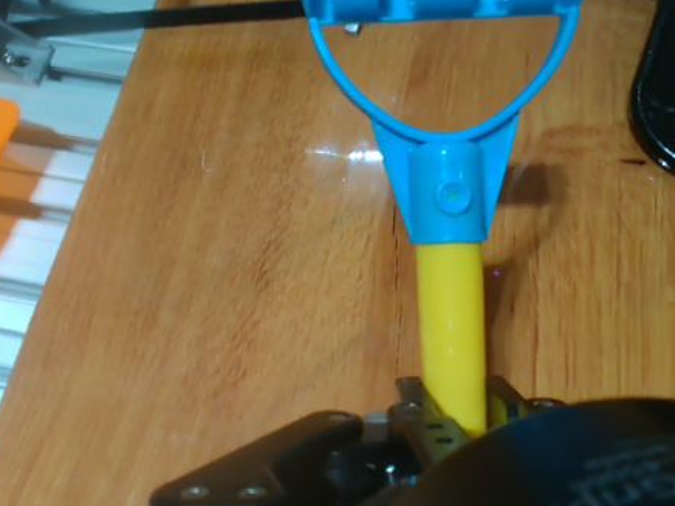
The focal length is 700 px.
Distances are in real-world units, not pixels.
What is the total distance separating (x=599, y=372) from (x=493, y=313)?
5.5cm

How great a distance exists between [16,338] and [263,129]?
169mm

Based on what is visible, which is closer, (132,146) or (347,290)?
(347,290)

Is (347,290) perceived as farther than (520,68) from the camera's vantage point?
No

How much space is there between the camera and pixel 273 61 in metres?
0.411

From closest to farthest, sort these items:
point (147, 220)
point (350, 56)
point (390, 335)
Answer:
1. point (390, 335)
2. point (147, 220)
3. point (350, 56)

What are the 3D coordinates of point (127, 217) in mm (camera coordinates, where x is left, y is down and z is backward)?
(113, -19, -377)

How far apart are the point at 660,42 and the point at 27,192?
14.05 inches

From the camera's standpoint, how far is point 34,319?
35.7 cm

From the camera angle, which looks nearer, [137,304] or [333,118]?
[137,304]

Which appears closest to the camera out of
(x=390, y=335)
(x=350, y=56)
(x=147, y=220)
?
(x=390, y=335)

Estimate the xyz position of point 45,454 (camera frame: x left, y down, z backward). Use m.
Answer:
(0.137, 0.094, -0.330)

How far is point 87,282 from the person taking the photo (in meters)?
0.363

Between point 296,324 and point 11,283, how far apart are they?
152mm

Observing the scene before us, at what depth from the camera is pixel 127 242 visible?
0.371 meters

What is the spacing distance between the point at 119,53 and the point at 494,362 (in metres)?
0.283

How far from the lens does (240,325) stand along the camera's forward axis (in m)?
0.349

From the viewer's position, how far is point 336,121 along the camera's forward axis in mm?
393

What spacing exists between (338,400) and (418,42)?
21.4 cm

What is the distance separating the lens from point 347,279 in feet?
1.165

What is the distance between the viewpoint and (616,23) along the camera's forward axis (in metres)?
0.406

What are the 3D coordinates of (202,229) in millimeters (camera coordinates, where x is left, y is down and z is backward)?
(72, -12, -371)

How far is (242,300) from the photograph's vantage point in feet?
1.162
